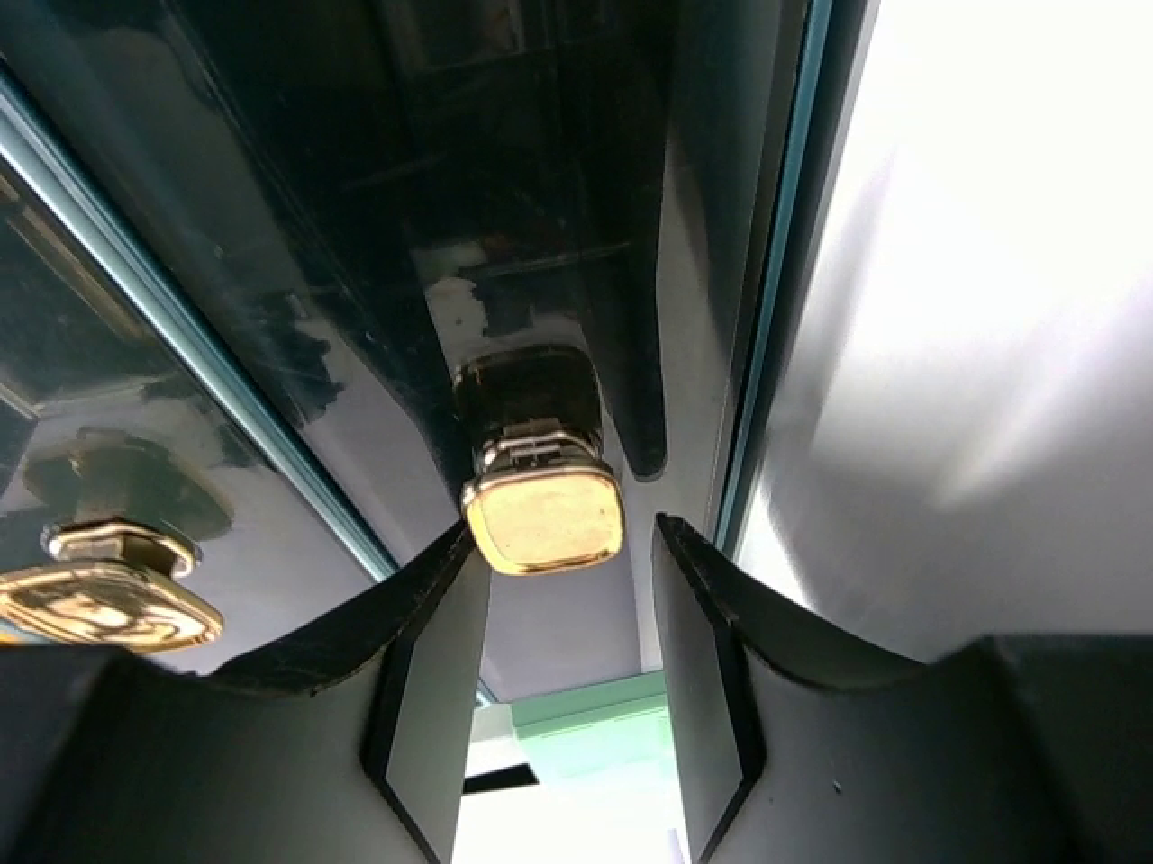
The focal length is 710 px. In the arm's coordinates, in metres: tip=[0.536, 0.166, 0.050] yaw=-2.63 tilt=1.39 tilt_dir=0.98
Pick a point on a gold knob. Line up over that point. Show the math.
Gold knob: pixel (110, 593)
Going straight down, the gripper lands at: (570, 528)
Gap right in the image ≈ -0.001 m
Gap up in the image ≈ 0.026 m, ignoring height (the point only appears below the landing spot because of the viewpoint)
Image right, in the arm's axes = (cos(yaw), sin(yaw)) = (cos(-2.63), sin(-2.63)) = (-0.872, -0.490)
Image up, in the arm's axes = (-sin(yaw), cos(yaw)) = (0.490, -0.872)
Move = gap right · image right + gap up · image up = -0.001 · (-0.872, -0.490) + 0.026 · (0.490, -0.872) = (0.014, -0.022) m
New position = tip + move = (0.536, 0.166) + (0.014, -0.022) = (0.550, 0.144) m
Length of the move = √(0.014² + (-0.022)²) = 0.026 m
Lined up before the move (within 0.02 m)? 0.026 ≥ 0.02, so no
